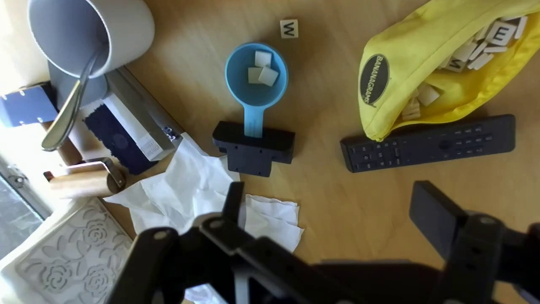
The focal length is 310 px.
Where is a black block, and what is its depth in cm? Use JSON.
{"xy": [253, 152], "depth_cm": 36.8}
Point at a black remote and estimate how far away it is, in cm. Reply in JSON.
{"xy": [425, 144], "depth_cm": 34.7}
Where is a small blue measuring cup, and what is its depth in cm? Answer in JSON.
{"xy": [256, 96], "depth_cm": 35.6}
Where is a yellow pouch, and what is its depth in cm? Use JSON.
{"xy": [405, 55], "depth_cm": 29.3}
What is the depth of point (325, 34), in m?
0.335
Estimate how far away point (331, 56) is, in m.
0.345
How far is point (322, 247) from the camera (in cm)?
49.0
